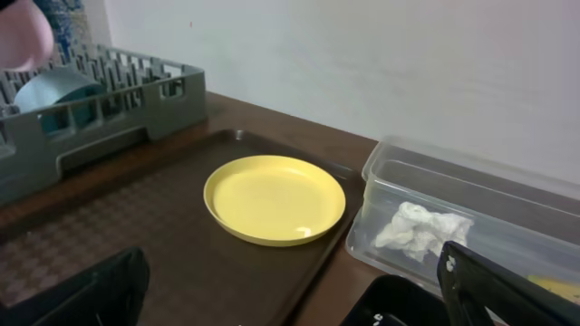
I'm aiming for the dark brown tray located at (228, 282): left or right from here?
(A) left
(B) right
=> (A)
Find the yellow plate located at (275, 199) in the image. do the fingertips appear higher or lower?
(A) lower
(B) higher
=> (A)
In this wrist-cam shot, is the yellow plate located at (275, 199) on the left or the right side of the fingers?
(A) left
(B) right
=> (A)
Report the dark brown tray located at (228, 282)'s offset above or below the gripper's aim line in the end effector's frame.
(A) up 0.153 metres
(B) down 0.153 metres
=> (B)
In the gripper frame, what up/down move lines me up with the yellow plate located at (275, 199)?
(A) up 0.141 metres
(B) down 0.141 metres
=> (B)
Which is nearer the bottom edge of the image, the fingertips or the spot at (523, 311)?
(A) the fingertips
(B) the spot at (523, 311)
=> (B)
